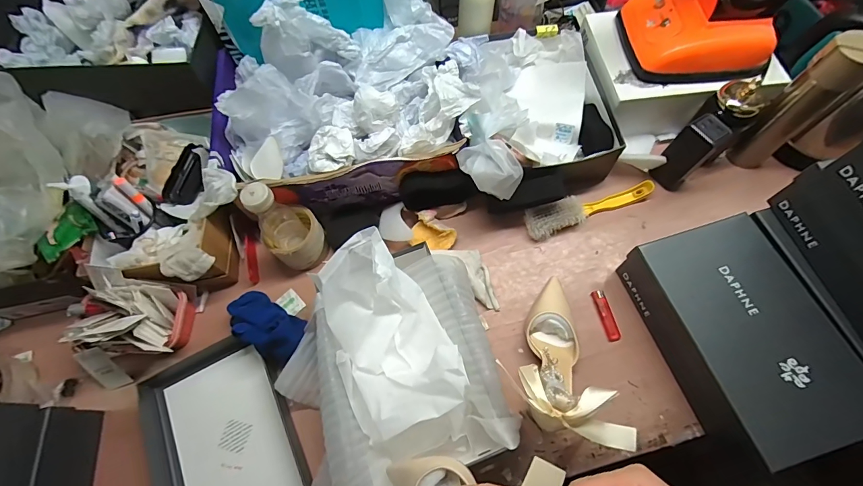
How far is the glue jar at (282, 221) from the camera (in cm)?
60.5
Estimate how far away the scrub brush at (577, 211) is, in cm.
67.8
